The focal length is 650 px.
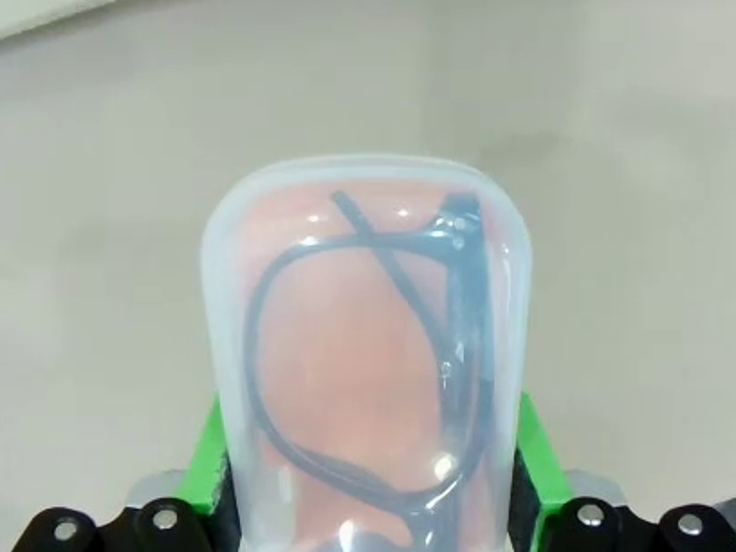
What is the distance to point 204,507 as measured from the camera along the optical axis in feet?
0.352

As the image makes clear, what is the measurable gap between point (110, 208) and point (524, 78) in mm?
188

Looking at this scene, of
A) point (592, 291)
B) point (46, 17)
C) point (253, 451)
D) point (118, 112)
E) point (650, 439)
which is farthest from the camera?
point (650, 439)

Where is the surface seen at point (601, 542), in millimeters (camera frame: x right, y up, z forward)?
(36, -42, 92)

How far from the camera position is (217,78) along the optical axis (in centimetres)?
25.3

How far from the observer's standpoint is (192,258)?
287mm

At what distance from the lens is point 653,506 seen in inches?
14.46

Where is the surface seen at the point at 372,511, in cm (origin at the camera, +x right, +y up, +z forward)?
(0.0, -4.7, 12.4)

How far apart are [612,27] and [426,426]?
204 millimetres

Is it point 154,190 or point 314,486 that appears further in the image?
point 154,190

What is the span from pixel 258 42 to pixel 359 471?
0.609 feet

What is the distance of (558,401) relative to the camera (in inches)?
12.85

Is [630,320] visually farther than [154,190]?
Yes

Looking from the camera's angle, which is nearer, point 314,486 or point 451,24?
point 314,486

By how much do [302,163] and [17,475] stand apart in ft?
0.856

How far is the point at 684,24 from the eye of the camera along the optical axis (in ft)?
0.807

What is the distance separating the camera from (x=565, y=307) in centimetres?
30.3

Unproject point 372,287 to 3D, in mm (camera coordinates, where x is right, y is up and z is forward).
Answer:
(1, -2, 118)

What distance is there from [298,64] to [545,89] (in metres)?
0.103

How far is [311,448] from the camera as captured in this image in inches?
4.82

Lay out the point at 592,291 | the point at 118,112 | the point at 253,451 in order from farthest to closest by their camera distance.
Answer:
1. the point at 592,291
2. the point at 118,112
3. the point at 253,451

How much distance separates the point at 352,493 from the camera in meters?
0.124

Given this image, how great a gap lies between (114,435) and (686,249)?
31.1cm
